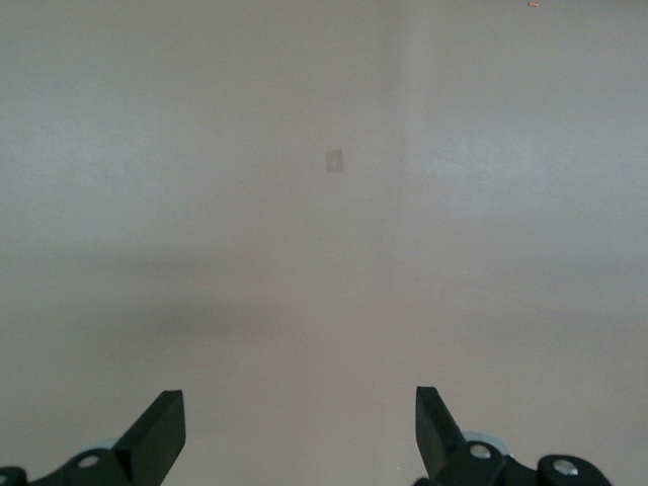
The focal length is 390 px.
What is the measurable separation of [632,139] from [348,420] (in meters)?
0.58

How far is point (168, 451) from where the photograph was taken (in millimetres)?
136

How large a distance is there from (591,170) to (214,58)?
548 millimetres

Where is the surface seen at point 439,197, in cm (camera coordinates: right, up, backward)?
(15.9, 7.0, -55.3)

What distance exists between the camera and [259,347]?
1.883 feet

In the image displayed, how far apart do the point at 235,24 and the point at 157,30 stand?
10.4cm

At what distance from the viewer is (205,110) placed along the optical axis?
20.90 inches

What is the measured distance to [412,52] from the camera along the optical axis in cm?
52.8

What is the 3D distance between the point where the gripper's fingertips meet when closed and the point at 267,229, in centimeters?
40.5

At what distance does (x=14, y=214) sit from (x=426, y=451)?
63.4cm

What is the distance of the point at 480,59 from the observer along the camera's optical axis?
0.53 metres

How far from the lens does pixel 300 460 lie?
0.60 m

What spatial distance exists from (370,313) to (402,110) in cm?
28.8

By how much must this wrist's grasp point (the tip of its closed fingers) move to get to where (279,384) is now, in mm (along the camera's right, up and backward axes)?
(-60, -141, -417)

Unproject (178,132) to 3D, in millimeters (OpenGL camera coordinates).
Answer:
(-203, 157, -534)

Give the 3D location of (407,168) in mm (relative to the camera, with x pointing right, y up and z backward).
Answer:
(112, 110, -547)

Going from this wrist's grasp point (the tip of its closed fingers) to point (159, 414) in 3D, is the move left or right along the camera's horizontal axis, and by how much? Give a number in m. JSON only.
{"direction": "left", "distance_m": 0.045}

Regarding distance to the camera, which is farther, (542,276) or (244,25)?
(542,276)

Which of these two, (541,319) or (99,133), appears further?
(541,319)

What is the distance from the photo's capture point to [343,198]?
21.66 inches

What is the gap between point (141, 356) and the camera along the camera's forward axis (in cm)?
57.1

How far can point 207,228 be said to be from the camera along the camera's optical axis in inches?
21.67

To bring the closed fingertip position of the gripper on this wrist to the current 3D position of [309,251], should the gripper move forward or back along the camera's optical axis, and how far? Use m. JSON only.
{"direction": "forward", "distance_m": 0.394}

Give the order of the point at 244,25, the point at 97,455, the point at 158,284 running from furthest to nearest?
the point at 158,284
the point at 244,25
the point at 97,455

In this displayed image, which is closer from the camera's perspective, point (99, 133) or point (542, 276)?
point (99, 133)

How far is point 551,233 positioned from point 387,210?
0.24 meters

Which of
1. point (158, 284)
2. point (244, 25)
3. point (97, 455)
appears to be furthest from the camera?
point (158, 284)
